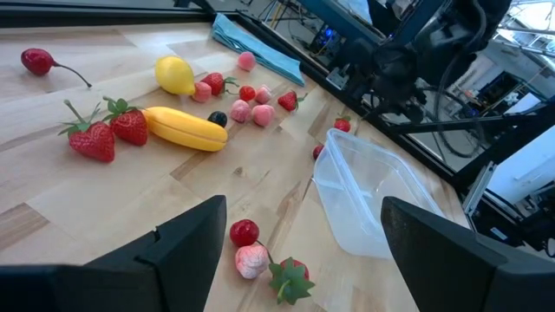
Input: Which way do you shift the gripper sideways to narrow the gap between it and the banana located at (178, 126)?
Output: Left.
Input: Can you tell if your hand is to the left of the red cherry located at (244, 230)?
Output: Nope.
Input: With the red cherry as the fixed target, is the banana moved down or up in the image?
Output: Down.
